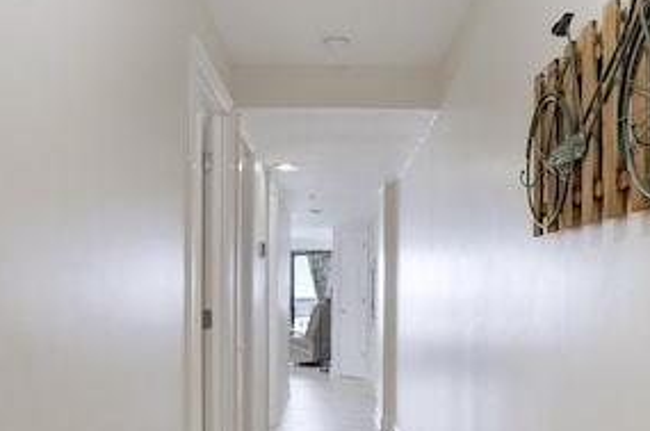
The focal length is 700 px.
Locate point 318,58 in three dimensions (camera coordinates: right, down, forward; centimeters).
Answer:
(-3, -80, 382)

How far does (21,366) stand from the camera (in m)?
1.16

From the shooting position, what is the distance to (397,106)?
390 centimetres

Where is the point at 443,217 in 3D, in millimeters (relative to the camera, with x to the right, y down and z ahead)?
(598, 23, 3531)

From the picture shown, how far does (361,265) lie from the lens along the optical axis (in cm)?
979

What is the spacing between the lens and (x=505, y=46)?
7.69 ft

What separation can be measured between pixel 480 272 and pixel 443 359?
0.96 m

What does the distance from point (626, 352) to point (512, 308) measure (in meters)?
0.84

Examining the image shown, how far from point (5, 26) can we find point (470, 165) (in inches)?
79.7

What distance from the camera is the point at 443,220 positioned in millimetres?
3529

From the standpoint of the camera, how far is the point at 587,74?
4.87ft

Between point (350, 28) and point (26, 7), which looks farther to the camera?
point (350, 28)

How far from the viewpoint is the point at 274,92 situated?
3.90m

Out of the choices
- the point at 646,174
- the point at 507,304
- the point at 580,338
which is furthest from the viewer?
the point at 507,304

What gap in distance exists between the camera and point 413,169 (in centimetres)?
493

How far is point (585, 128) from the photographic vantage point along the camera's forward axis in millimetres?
1456

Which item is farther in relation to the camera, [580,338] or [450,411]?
[450,411]

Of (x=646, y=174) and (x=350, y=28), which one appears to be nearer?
(x=646, y=174)

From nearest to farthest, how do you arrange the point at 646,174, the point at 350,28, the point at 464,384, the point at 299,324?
the point at 646,174, the point at 464,384, the point at 350,28, the point at 299,324

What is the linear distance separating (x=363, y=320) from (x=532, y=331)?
812cm

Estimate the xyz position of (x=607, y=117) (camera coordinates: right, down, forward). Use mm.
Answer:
(535, -179, 1344)

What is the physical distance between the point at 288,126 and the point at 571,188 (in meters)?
2.96

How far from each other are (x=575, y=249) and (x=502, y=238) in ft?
2.31
